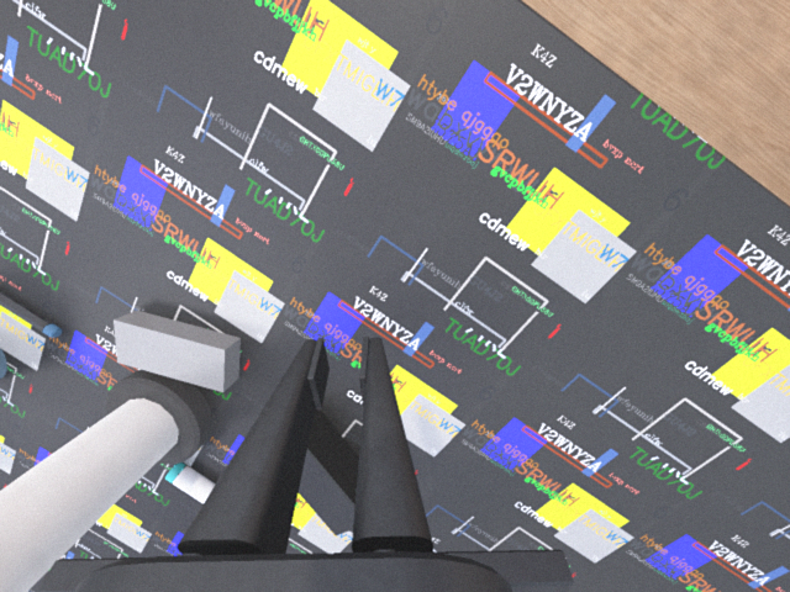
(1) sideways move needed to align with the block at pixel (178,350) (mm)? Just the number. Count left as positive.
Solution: 147
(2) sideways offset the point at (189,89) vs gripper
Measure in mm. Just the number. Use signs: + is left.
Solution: 112
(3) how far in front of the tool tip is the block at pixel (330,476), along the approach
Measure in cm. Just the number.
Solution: 3.7
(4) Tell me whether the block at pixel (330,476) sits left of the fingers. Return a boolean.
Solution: true
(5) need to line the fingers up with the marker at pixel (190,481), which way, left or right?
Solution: left
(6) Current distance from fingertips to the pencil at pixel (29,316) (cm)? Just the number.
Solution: 33.5
